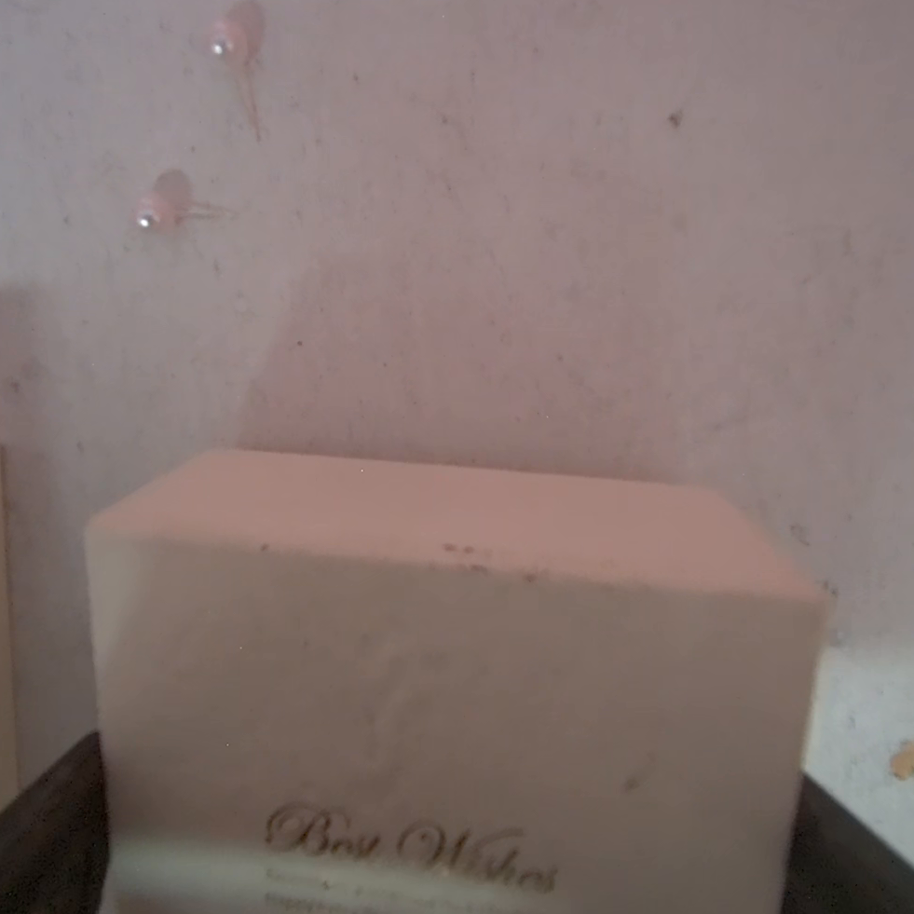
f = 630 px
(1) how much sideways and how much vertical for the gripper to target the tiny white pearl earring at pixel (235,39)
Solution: 0.033m left / 0.094m up.
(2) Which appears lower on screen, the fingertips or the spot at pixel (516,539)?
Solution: The fingertips.
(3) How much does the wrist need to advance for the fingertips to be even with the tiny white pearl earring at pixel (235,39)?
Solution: ~0.062m.
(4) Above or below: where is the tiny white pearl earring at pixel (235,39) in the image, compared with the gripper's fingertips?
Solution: Above.
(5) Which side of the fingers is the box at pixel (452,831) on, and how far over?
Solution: 0.004m right.
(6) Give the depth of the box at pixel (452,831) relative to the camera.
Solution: ~0.080m.
